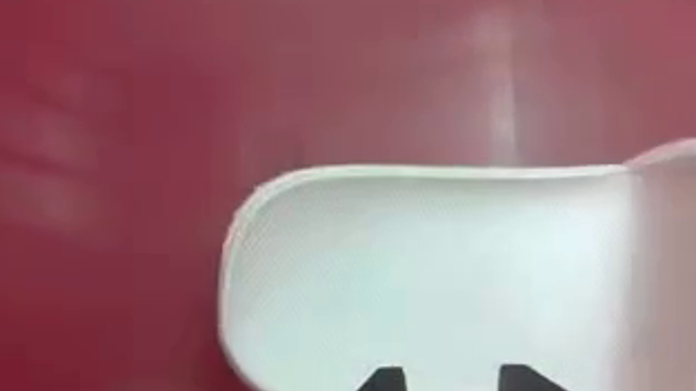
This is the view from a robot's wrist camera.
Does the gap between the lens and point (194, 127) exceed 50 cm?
No
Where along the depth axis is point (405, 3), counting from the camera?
26.9 cm
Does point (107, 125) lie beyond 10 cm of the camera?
Yes
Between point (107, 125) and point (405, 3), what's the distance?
11.4 cm
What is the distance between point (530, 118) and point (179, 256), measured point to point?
13.5 cm
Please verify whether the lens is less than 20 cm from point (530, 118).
No
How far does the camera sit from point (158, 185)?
25.6 cm
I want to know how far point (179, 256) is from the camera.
25.3 cm
